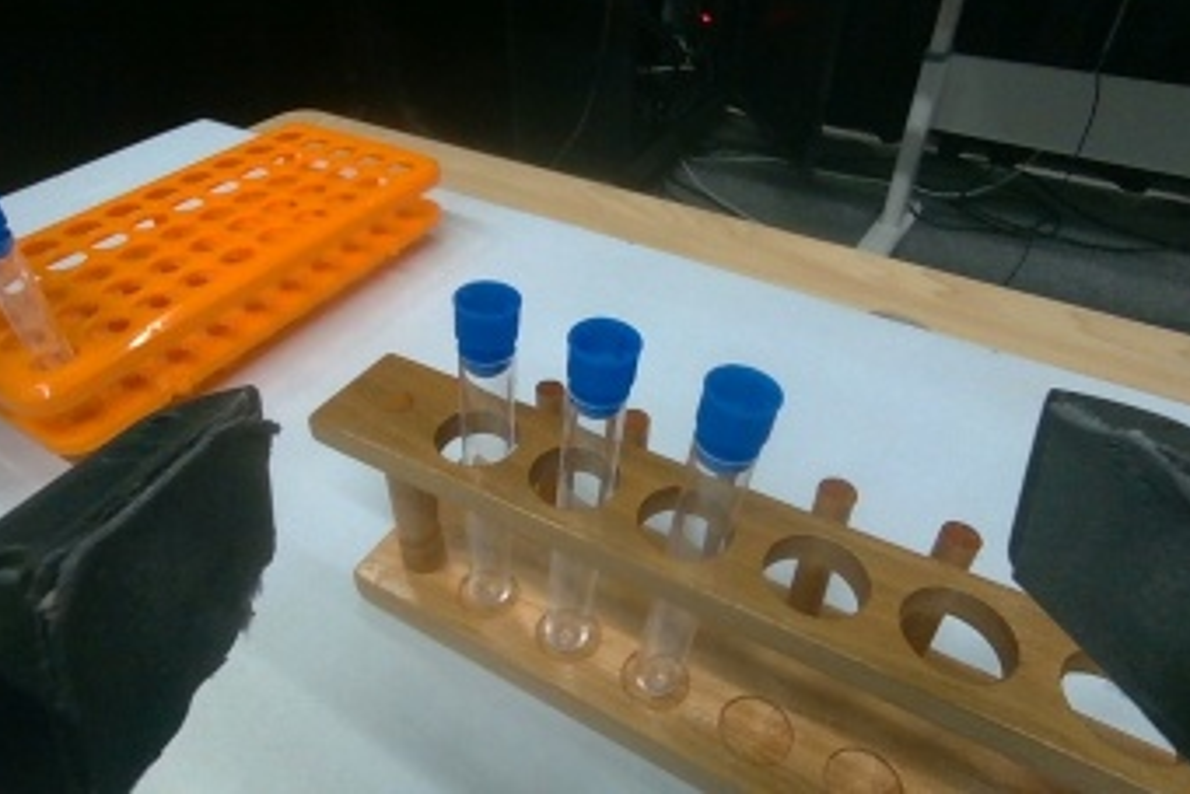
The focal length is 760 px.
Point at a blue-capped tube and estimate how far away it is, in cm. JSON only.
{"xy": [740, 400], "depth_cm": 15.3}
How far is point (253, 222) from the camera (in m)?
0.384
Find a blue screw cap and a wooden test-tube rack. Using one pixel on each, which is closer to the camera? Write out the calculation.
Blue screw cap: pixel (488, 302), depth ≈ 18.6 cm
Wooden test-tube rack: pixel (827, 708), depth ≈ 21.5 cm
Compare the depths: 18.6 < 21.5
Answer: blue screw cap
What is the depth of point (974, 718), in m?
0.142
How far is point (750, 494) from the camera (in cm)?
18.4
